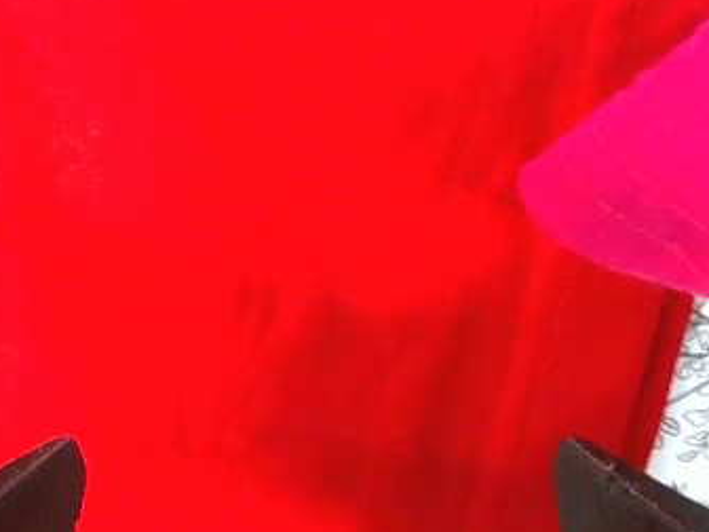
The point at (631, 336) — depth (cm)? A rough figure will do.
Approx. 15 centimetres.
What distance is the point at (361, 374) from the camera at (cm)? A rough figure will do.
Approx. 16 centimetres.
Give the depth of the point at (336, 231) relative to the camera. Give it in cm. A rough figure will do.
Approx. 16 centimetres.
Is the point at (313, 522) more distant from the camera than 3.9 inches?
Yes.
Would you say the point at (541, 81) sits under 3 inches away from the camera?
No.
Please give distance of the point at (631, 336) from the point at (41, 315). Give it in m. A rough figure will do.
Approx. 0.12 metres.
